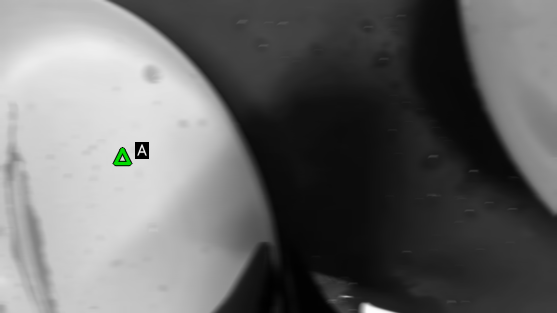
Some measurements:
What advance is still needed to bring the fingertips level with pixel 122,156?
2.7 cm
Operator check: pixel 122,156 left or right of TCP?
Left
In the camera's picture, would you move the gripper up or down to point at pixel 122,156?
Up
